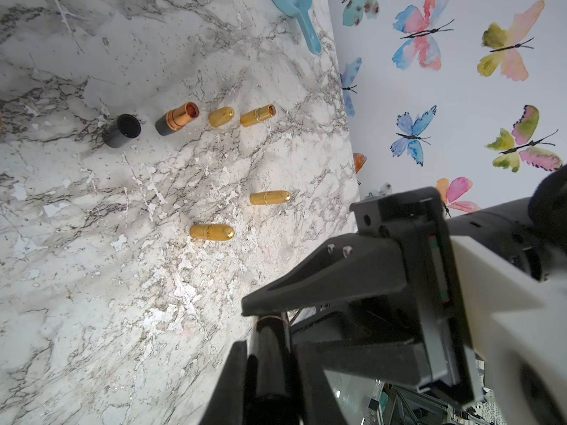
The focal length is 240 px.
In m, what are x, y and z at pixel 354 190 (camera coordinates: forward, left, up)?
(0.722, -0.206, 0.061)

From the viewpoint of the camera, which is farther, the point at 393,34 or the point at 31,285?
the point at 393,34

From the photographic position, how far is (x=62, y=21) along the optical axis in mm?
203

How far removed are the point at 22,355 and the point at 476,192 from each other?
0.869 metres

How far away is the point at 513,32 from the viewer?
52.4cm

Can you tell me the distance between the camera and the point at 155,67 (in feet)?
0.876

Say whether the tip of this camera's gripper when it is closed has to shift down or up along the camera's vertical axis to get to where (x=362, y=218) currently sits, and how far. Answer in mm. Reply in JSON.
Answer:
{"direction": "up", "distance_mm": 49}

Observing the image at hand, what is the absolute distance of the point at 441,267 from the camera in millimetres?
109

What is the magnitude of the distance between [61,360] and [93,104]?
0.734 feet

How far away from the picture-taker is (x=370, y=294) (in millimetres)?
107

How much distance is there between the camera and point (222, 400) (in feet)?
0.196

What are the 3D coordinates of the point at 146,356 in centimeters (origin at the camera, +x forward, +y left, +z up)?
(25.3, 15.3, -15.1)

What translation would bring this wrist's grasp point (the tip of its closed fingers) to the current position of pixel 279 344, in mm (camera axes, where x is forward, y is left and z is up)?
(-7, -5, 7)

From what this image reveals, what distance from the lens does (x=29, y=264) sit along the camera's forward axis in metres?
0.182

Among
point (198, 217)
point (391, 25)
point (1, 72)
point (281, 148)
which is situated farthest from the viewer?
point (391, 25)

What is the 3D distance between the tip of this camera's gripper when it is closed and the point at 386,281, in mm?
57

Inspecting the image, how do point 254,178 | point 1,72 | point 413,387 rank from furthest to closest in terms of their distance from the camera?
point 254,178
point 1,72
point 413,387

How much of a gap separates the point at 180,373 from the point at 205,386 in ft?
0.162

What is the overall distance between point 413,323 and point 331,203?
19.84 inches

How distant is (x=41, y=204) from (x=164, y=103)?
157 mm

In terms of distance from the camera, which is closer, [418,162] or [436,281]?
[436,281]

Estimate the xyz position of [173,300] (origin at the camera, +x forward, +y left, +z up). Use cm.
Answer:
(27.9, 13.4, -10.0)

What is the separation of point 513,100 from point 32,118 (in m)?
0.814

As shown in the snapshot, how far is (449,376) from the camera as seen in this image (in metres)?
0.111

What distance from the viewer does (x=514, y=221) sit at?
0.458ft

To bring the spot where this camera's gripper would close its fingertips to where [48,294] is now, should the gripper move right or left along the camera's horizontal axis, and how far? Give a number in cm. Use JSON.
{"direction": "left", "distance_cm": 19.7}

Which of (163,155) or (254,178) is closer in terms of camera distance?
(163,155)
